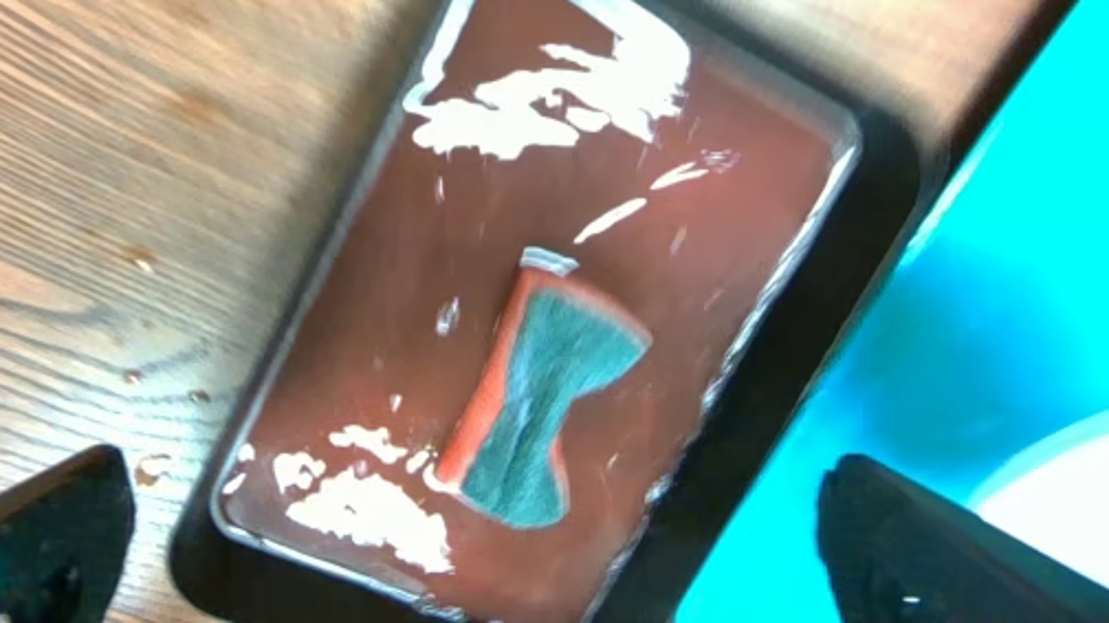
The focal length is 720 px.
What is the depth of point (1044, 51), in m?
0.28
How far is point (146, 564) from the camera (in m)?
0.29
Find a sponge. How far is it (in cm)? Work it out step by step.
Location: (571, 340)
Opposite edges: (484, 511), (593, 290)
Apparent span = √((593 - 484)² + (511 - 290)²) = 246 px
Actual span ≈ 9.7 cm
Depth = focal length · actual span / apparent span = 720 · 9.7 / 246 = 28.4 cm
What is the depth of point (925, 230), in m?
0.29
